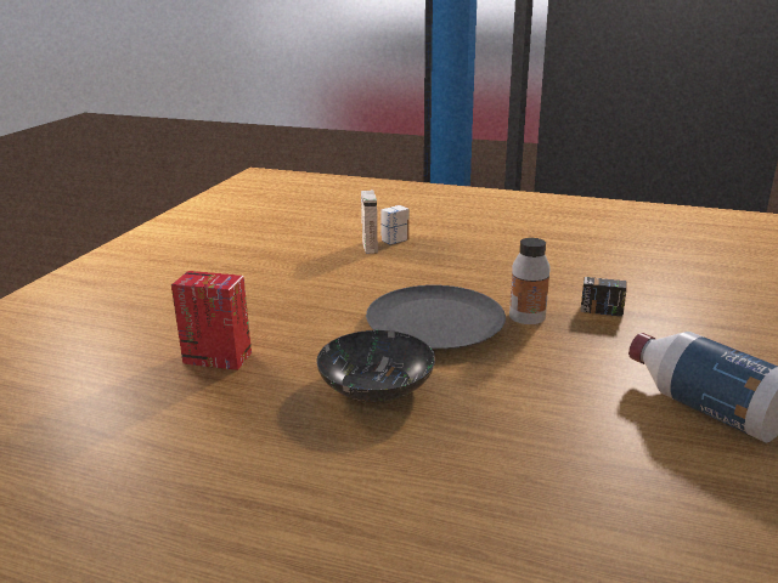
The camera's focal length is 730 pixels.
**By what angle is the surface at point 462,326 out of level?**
~0°

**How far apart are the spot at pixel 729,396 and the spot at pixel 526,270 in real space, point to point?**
~27.3 cm

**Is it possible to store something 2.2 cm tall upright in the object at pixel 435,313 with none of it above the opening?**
No

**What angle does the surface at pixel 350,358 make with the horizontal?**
~38°

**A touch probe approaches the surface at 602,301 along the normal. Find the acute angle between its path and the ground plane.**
~0°

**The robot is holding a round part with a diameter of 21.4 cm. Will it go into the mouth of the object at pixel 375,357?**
No

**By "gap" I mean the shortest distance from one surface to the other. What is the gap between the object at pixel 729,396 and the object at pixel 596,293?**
~12.4 cm

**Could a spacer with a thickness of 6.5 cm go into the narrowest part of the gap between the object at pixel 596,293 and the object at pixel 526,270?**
No

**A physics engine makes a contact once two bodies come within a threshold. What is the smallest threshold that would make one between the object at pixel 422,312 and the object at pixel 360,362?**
~1.4 cm

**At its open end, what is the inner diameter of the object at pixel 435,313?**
~16.4 cm

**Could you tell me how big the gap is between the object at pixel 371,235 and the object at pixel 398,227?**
~1.2 cm

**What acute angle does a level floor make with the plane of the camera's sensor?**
~65°

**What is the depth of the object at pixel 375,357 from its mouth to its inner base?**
~2.9 cm

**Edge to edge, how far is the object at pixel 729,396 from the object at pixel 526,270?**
~14.1 cm

